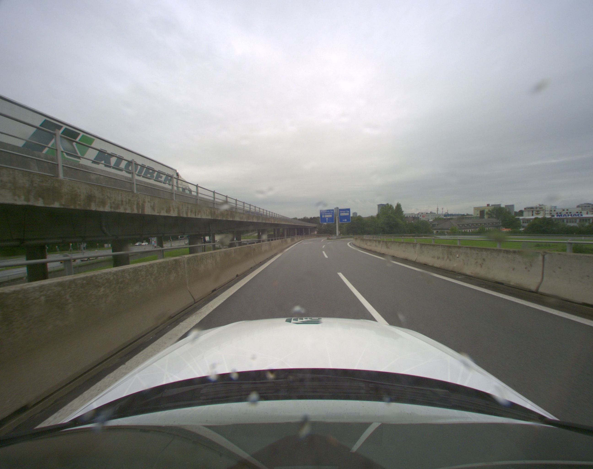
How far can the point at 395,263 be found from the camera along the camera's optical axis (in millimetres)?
11791

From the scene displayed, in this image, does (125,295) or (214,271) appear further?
(214,271)

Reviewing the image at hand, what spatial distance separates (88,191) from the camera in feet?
19.2

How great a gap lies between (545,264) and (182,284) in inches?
332

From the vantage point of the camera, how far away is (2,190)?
4.15 m

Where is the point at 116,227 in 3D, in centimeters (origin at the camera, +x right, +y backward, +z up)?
(-899, -1083, 29)

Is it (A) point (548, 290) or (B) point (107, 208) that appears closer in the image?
(A) point (548, 290)

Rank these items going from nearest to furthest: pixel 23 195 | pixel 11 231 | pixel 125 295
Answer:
1. pixel 125 295
2. pixel 23 195
3. pixel 11 231

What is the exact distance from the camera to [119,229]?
11.0 meters

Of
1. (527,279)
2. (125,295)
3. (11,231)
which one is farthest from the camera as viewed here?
(11,231)

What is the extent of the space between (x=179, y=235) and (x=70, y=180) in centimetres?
830

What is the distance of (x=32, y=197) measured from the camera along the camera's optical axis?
182 inches

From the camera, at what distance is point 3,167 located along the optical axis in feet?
14.3

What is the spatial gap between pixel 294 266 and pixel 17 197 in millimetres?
8509

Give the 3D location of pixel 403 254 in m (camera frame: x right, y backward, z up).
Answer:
(6.13, -13.20, -1.22)

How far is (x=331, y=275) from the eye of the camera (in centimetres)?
826

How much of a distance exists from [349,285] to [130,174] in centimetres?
823

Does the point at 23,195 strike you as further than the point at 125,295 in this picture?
Yes

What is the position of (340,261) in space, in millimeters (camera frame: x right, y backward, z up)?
(2277, -12760, -1581)

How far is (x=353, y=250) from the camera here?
70.9 ft

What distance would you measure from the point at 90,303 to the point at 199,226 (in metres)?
17.7

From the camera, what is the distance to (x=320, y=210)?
238ft

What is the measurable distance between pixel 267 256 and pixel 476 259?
10.4 m
